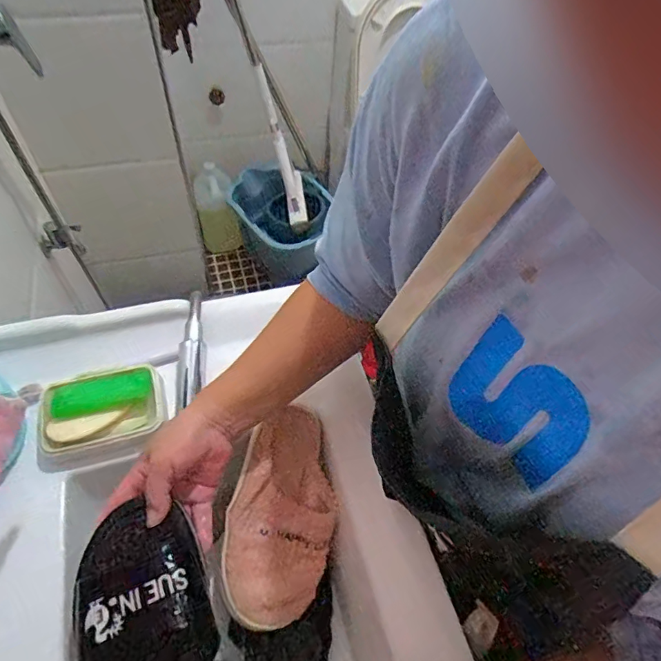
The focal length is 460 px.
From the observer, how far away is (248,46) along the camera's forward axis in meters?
1.18

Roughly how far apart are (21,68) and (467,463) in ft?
2.81

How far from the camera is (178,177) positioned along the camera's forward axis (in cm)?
141.5

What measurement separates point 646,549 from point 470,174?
185 mm

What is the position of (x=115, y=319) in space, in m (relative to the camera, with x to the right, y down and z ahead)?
(-0.257, -0.014, 0.555)

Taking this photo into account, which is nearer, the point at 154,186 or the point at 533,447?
the point at 533,447

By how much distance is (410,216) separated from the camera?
0.28 m

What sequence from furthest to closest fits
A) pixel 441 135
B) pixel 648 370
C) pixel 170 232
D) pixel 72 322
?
pixel 170 232
pixel 72 322
pixel 441 135
pixel 648 370

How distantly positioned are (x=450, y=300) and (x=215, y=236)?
1.61 m

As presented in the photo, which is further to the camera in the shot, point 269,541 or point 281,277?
point 281,277

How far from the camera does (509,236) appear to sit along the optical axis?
22.8 cm

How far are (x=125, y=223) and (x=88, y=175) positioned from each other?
0.28 m

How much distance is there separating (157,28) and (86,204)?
1.483 feet

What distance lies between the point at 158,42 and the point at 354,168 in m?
0.93

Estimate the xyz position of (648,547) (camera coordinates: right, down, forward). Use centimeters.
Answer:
(12.6, 8.6, 18.4)

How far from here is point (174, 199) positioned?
58.68 inches

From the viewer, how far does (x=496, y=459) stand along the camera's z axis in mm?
265

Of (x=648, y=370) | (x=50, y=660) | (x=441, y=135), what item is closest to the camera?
(x=648, y=370)

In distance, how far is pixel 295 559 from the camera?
505 millimetres

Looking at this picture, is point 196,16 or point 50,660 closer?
point 50,660

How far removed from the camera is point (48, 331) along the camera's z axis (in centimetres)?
53.0

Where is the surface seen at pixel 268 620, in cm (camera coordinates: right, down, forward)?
(-6.4, 29.7, 47.6)

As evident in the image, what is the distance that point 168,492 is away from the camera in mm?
411
